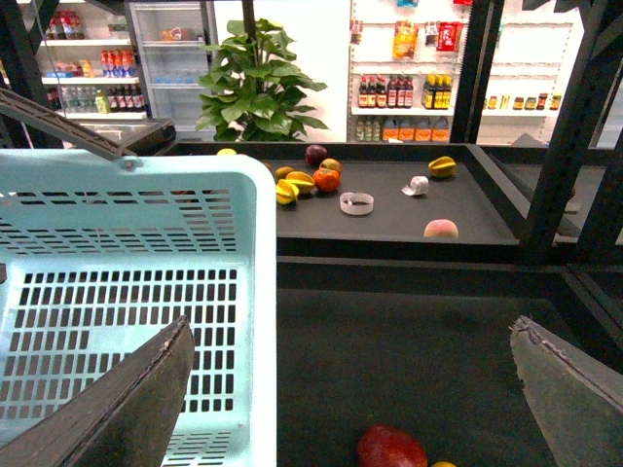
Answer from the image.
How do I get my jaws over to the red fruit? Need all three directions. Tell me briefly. I'd say 8.9 centimeters right, 38.8 centimeters down and 20.3 centimeters forward.
